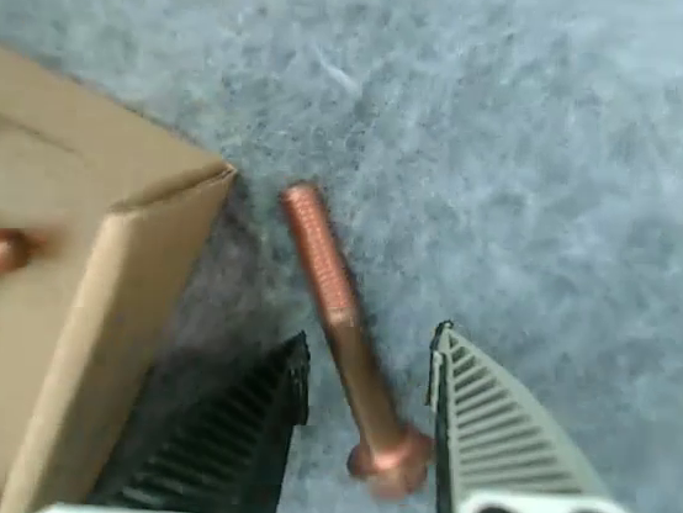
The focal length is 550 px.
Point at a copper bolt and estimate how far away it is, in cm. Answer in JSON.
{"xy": [329, 281], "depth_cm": 14.3}
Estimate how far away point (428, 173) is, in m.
0.144
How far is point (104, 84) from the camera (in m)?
0.147
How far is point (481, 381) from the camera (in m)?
0.110
